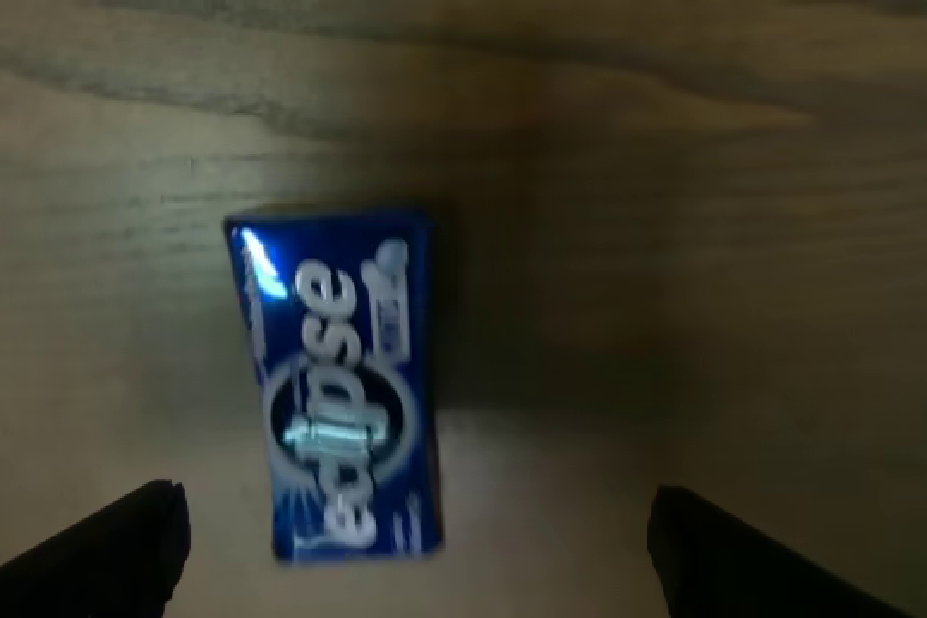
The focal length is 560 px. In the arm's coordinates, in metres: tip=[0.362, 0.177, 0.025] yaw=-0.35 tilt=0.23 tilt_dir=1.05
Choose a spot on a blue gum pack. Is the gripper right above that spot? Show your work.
Blue gum pack: at (339, 387)
Going straight down, the gripper lands at: (424, 445)
Offset right in the image ≈ -0.017 m
Offset up in the image ≈ 0.013 m
Image right, in the arm's axes = (cos(yaw), sin(yaw)) = (cos(-0.35), sin(-0.35)) = (0.939, -0.343)
Image up, in the arm's axes = (-sin(yaw), cos(yaw)) = (0.343, 0.939)
Move = offset right × image right + offset up × image up = -0.017 × (0.939, -0.343) + 0.013 × (0.343, 0.939) = (-0.012, 0.018) m
Goal = tip + move = (0.362, 0.177) + (-0.012, 0.018) = (0.350, 0.195) m
Length of the move = √((-0.012)² + 0.018²) = 0.022 m
Lined up (within 0.02 m)? 0.022 ≥ 0.02, so no
